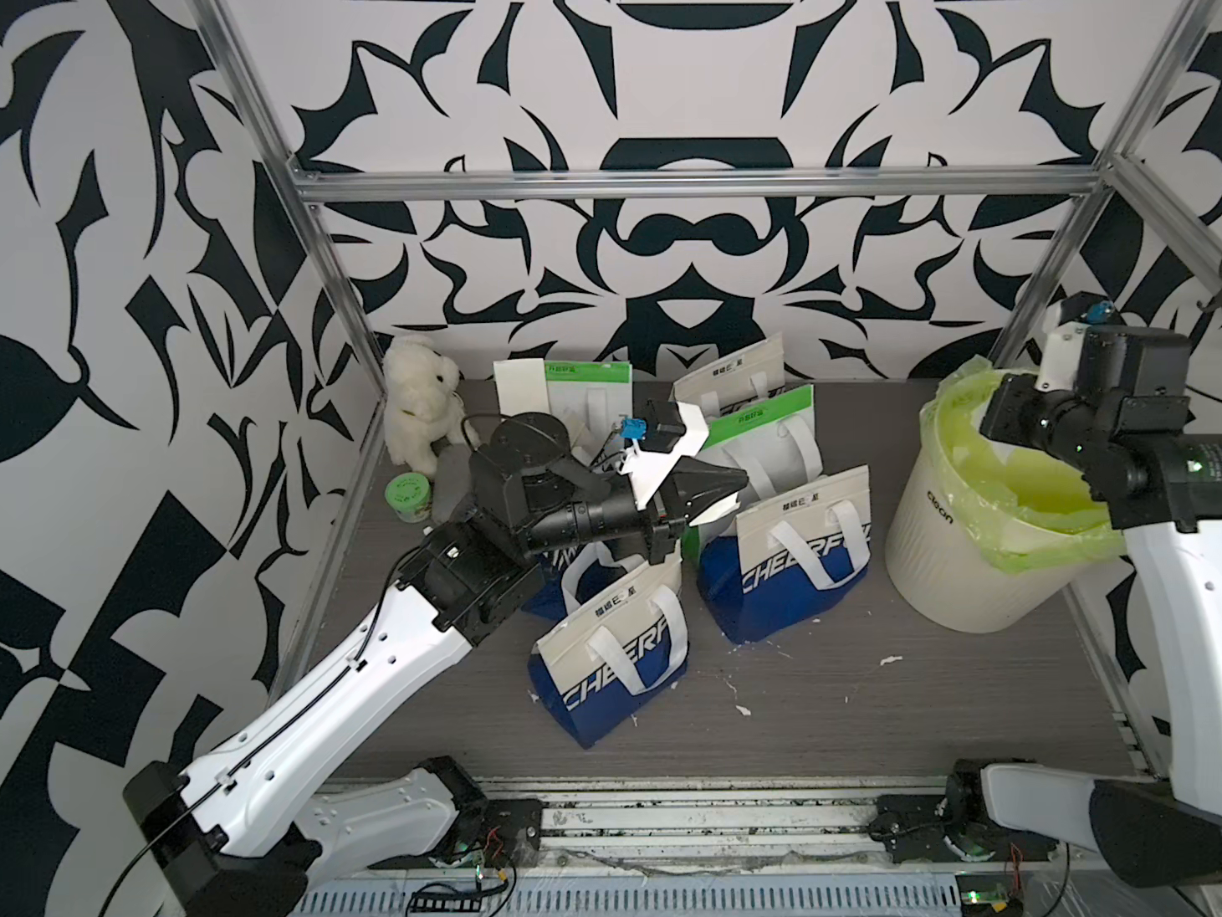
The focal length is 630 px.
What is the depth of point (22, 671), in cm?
55.2
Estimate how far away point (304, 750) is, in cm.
40.2
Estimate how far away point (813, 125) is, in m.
0.915
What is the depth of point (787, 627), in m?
0.883
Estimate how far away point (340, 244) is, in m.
1.056
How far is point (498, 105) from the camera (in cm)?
88.6
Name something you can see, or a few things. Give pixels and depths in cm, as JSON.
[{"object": "white plush bear toy", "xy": [424, 404], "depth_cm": 97.5}, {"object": "green round lid jar", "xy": [409, 498], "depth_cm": 100.8}]
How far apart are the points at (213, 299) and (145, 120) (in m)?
0.203
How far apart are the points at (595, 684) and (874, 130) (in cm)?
84.1
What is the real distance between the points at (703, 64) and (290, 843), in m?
0.951
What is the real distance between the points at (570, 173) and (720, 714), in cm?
81.4
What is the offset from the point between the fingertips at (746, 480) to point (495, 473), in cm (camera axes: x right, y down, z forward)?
-19.1, -1.1, -12.9
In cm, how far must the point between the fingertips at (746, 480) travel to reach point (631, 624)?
23.9
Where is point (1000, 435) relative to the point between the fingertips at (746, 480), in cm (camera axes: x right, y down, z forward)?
24.8, -4.1, 3.8
